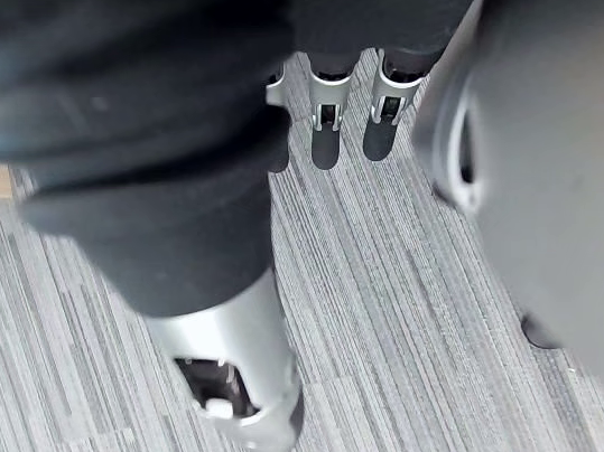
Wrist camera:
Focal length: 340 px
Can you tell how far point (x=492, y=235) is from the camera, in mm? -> Approx. 77 millimeters.
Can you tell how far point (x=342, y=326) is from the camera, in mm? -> Approx. 614 millimeters.
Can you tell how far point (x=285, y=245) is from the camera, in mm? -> Approx. 653 millimeters.
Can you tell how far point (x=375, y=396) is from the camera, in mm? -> Approx. 594 millimeters.
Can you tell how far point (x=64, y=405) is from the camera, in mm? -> Approx. 969 millimeters.
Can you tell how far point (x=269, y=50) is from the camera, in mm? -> Approx. 45 millimeters.
